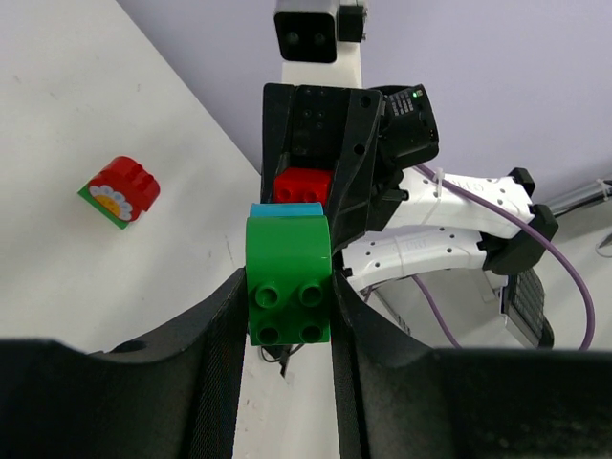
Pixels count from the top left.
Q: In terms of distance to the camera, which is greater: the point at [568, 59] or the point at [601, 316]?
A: The point at [601, 316].
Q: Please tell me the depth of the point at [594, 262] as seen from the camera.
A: 91.2 cm.
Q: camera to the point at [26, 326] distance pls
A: 32.4 cm.
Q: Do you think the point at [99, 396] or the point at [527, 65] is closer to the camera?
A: The point at [99, 396].
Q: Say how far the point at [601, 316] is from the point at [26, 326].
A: 117.6 cm.
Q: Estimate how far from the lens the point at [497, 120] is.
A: 68.3 cm.
